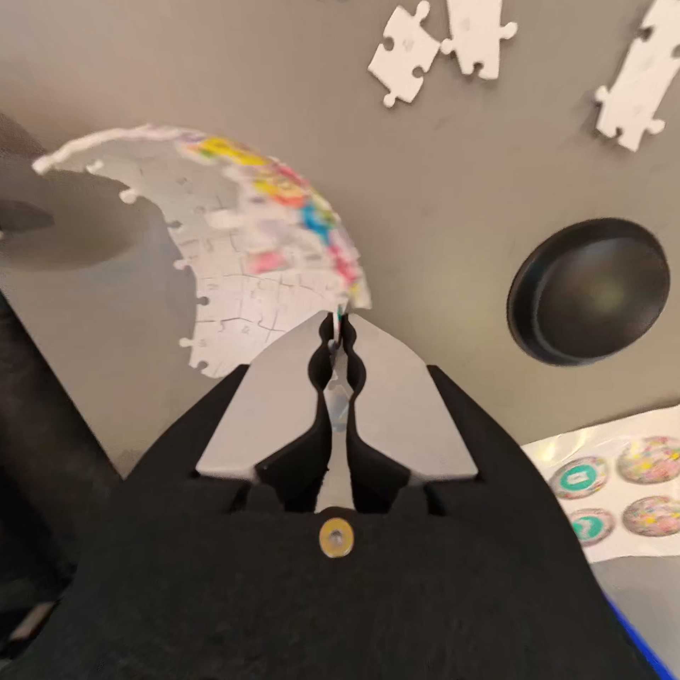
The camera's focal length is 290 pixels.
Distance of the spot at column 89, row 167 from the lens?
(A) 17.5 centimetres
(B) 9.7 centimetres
B

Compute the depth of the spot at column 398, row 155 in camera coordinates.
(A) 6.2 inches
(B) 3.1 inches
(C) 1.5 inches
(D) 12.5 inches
A

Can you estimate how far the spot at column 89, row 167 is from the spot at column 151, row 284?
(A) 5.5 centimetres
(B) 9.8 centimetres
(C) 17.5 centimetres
B

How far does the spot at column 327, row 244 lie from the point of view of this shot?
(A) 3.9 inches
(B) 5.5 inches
A

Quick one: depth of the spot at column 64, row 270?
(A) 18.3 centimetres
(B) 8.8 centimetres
A

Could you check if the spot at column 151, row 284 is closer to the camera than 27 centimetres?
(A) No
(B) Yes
B

